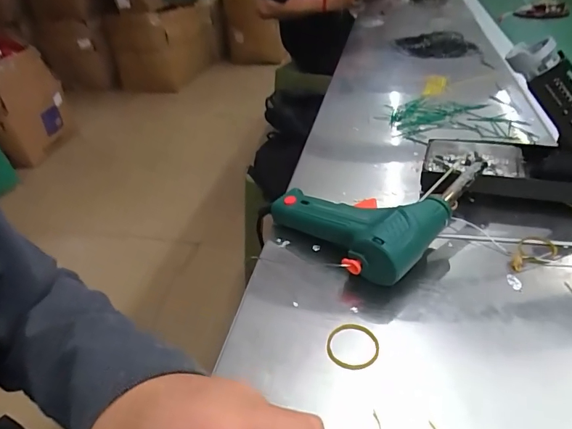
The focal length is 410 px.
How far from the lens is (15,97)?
2002mm

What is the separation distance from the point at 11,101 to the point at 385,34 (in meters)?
1.86

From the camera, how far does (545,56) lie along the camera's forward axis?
13.51 inches

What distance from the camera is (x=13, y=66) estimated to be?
1918mm

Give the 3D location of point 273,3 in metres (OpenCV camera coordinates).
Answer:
(-0.038, -0.630, 1.230)

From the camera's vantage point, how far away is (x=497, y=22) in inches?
41.29

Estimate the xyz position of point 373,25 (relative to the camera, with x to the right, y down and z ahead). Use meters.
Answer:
(0.234, -0.507, 1.103)

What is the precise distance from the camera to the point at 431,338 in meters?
0.51

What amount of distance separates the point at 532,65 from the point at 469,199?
0.13 meters

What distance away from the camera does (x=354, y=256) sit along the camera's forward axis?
31.9 cm

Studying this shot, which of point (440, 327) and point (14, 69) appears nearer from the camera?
point (440, 327)

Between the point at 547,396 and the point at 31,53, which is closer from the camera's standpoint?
the point at 547,396

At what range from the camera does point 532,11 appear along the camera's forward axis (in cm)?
100.7

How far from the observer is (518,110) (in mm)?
568

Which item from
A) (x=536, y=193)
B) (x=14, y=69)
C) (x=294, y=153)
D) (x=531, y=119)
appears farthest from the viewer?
(x=14, y=69)

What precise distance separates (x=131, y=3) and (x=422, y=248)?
2714 mm

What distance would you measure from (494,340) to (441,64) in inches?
21.82

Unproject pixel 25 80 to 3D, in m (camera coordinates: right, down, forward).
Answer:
(-1.267, -0.650, 1.999)

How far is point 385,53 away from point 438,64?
0.400ft

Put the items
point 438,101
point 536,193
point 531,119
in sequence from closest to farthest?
1. point 536,193
2. point 531,119
3. point 438,101

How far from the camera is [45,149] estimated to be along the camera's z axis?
6.843 feet

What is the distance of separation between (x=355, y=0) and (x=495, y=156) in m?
1.17

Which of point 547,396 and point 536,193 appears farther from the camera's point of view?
point 547,396
